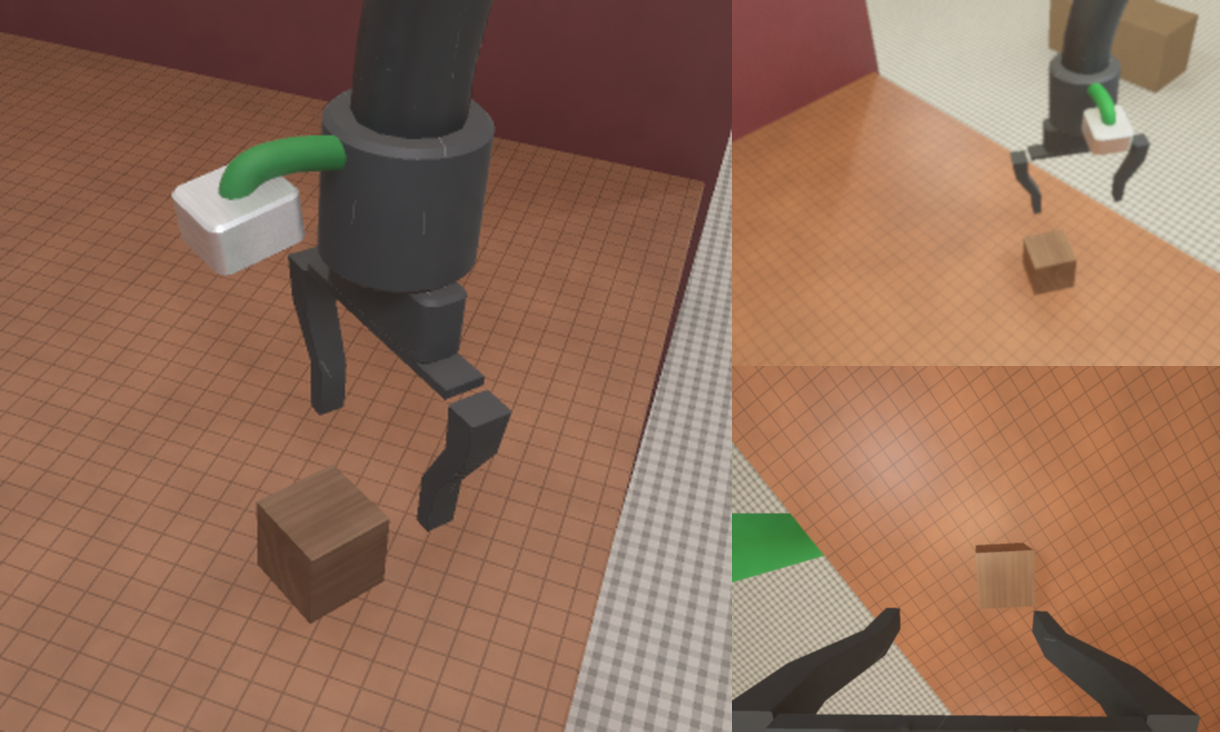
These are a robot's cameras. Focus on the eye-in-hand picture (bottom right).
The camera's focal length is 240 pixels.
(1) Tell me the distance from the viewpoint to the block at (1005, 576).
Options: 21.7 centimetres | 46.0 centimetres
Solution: 21.7 centimetres
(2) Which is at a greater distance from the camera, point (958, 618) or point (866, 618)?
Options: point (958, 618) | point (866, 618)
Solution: point (866, 618)
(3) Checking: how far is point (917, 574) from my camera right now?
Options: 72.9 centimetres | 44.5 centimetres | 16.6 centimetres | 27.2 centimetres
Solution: 27.2 centimetres
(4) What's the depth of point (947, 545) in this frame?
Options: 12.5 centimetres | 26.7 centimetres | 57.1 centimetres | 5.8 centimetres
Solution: 26.7 centimetres
